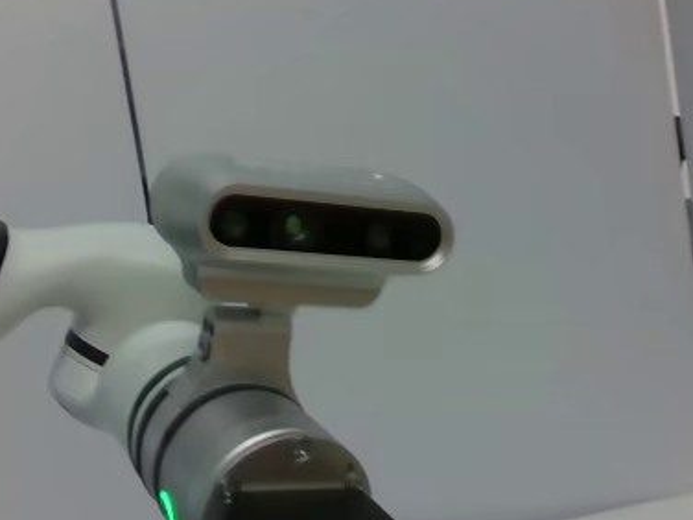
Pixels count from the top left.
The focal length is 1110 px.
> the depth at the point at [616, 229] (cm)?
The depth is 84.0 centimeters.
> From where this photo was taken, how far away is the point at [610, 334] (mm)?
The point at [610, 334] sits about 845 millimeters away.
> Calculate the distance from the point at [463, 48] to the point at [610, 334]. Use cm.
It's about 24.1 centimeters.
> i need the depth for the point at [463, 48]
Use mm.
It's roughly 814 millimeters from the lens.
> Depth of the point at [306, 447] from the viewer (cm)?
It's about 31.2 centimeters away.
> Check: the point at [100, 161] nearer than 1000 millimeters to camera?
Yep.
